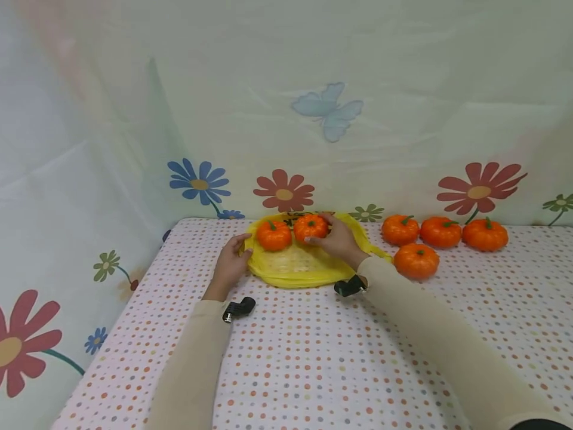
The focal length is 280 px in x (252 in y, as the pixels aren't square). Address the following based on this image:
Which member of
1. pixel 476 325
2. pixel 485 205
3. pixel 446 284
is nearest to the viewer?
pixel 476 325

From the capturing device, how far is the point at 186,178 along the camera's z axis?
2.255 feet

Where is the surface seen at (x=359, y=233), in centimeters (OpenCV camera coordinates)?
(16.5, 4.7, 64.4)

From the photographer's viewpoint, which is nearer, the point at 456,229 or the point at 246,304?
the point at 246,304

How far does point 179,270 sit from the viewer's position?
66.9cm

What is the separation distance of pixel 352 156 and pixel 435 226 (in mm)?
258

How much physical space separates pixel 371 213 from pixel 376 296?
11.41 inches

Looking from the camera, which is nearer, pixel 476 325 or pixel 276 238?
pixel 476 325

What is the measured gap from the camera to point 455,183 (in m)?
0.609

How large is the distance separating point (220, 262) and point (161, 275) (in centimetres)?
17.7

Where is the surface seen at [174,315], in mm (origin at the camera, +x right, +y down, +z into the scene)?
(-228, 227, 577)

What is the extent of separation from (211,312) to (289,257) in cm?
22.6

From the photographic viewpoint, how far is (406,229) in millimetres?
634

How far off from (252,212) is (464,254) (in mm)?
520

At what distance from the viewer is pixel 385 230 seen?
2.193 feet

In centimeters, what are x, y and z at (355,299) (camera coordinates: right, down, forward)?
(13.8, 18.8, 56.9)

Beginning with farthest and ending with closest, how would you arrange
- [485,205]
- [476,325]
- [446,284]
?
[485,205] → [446,284] → [476,325]

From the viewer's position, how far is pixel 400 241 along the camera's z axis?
633 millimetres

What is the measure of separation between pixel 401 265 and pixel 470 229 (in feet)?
0.627

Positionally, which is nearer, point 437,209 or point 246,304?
point 246,304

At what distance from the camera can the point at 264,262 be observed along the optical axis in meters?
0.663

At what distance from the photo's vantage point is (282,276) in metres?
0.609

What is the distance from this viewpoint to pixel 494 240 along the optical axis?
601 millimetres
